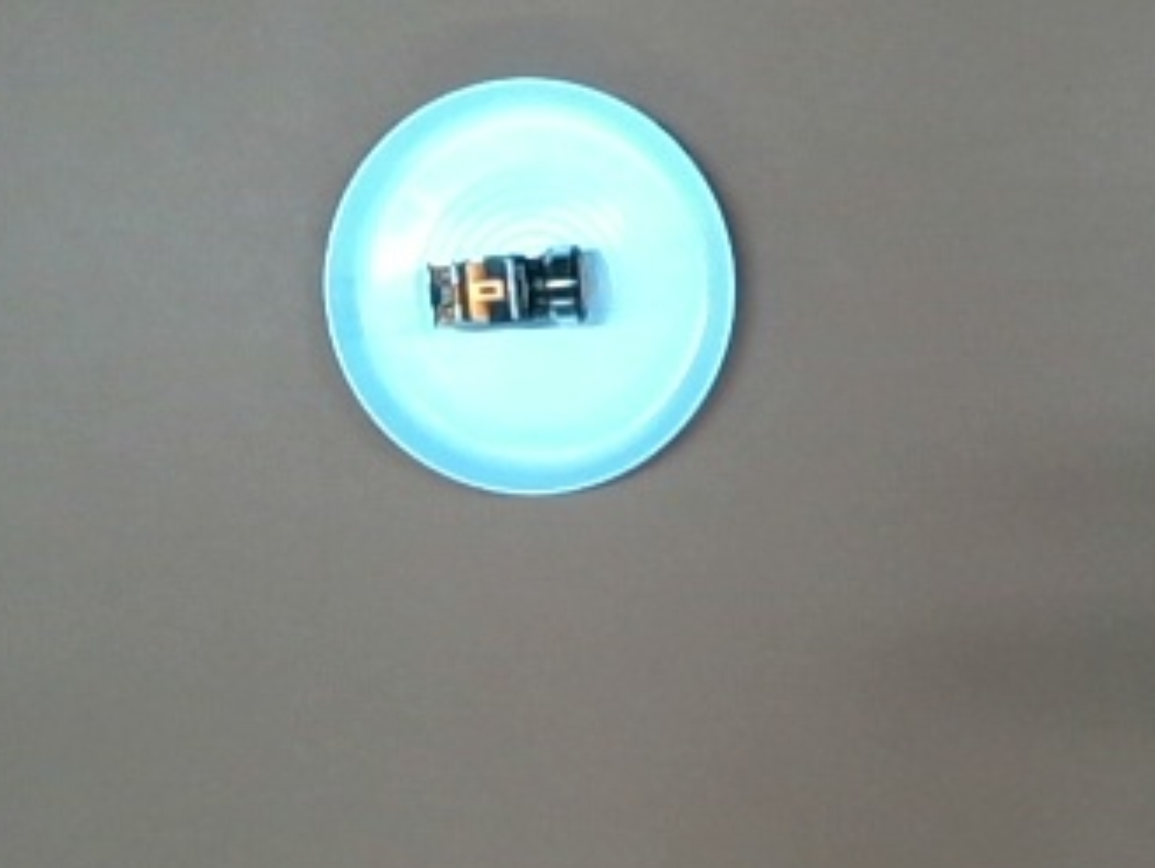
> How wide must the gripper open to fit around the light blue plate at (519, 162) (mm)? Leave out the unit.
184
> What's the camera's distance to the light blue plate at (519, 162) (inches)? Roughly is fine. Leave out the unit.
24
